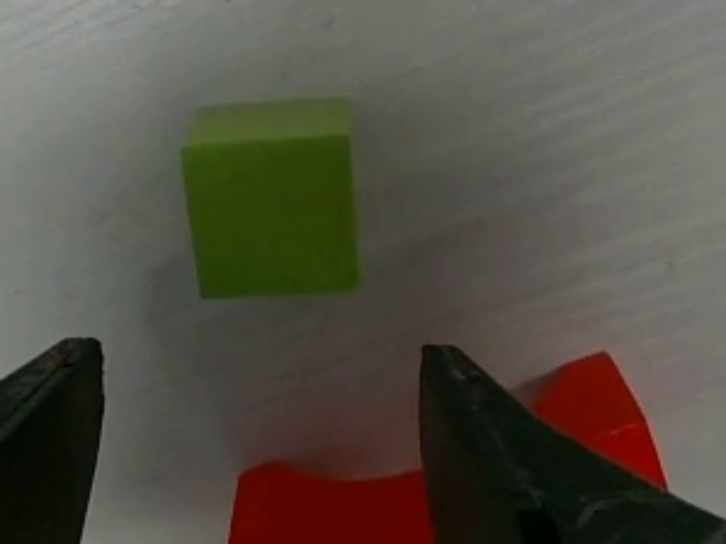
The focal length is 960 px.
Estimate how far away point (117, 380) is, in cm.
18.2
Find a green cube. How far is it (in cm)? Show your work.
Location: (273, 197)
Endpoints: (263, 104), (276, 295)
Apparent span = √((276 − 263)² + (295 − 104)²) = 191 px
Physical span ≈ 3.1 cm
Distance = focal length × physical span / apparent span = 960 × 3.1 / 191 = 15.6 cm
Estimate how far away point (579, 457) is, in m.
0.095
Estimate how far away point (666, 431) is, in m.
0.181
